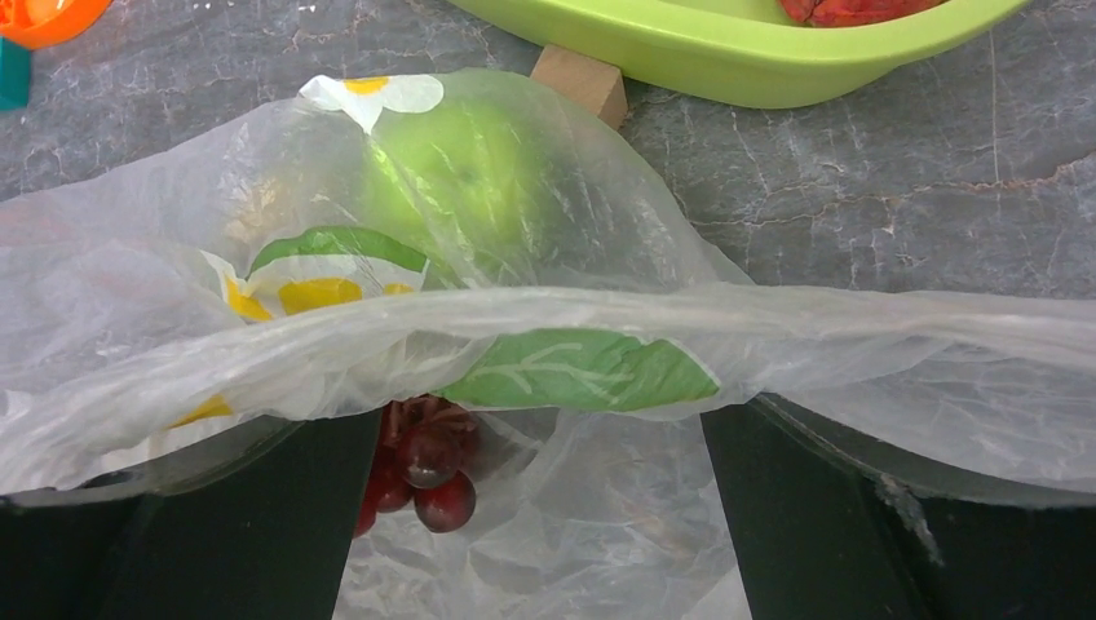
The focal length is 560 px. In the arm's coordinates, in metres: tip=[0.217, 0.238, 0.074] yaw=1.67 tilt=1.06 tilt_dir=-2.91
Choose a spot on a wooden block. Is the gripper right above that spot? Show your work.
Wooden block: at (587, 80)
Where the gripper would land: (541, 376)
Gap right in the image ~ 0.009 m
Gap up in the image ~ 0.103 m
Image right, in the arm's axes = (cos(yaw), sin(yaw)) = (cos(1.67), sin(1.67)) = (-0.099, 0.995)
Image up, in the arm's axes = (-sin(yaw), cos(yaw)) = (-0.995, -0.099)
Move = gap right * image right + gap up * image up = 0.009 * (-0.099, 0.995) + 0.103 * (-0.995, -0.099) = (-0.103, -0.001) m
Goal = tip + move = (0.217, 0.238) + (-0.103, -0.001) = (0.114, 0.237) m
Length of the move = sqrt((-0.103)**2 + (-0.001)**2) = 0.103 m
Lined up (within 0.02 m)? 0.103 >= 0.02, so no
